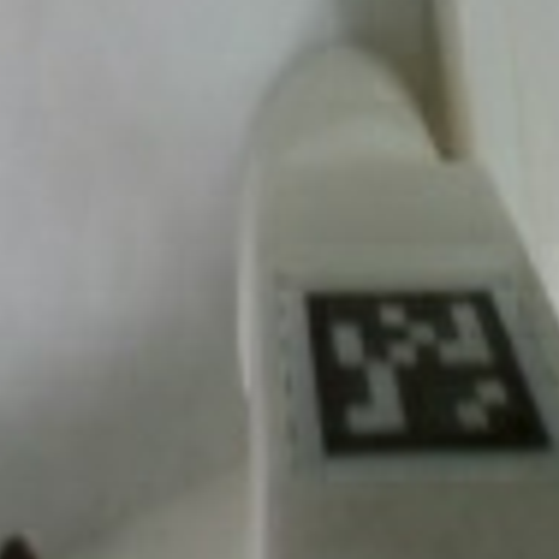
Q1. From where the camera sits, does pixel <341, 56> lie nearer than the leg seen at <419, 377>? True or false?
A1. False

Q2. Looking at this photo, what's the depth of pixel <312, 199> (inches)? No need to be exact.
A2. 4 in

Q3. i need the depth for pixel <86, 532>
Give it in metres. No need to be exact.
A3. 0.17 m

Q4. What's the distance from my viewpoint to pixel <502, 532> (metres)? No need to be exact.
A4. 0.08 m

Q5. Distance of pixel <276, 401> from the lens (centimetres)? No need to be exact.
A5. 9 cm

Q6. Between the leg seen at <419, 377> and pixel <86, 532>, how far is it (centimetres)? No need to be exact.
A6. 9 cm

